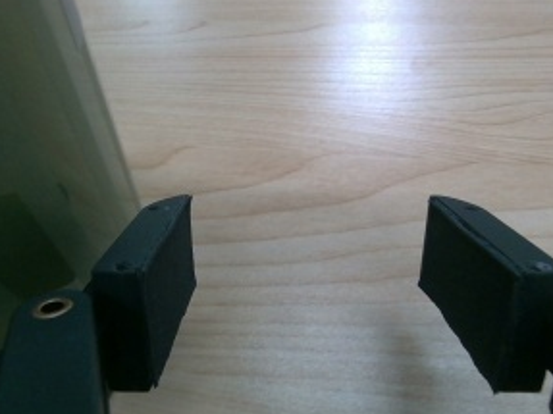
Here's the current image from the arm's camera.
[INFO] real distance the spot at (272, 299) to the spot at (407, 368): 4.2 cm
[INFO] depth of the spot at (272, 299): 12.7 cm
[INFO] less depth (the spot at (210, 166) vs the spot at (407, 368)): the spot at (407, 368)
[INFO] depth at the spot at (421, 218): 14.2 cm
[INFO] direct distance the spot at (552, 214)–the spot at (210, 166): 12.1 cm
[INFO] the spot at (162, 151) camera depth: 16.8 cm
[INFO] the spot at (552, 214) compared to the spot at (311, 118), nearer: the spot at (552, 214)
